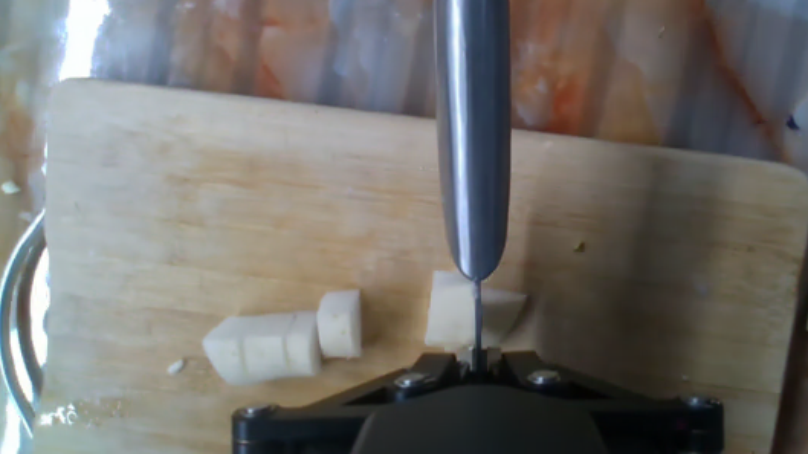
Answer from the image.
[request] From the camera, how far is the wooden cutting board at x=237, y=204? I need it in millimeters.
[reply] 304 millimeters
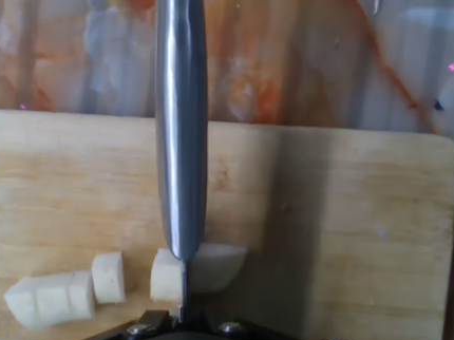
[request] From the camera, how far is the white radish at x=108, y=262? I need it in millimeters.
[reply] 257 millimeters
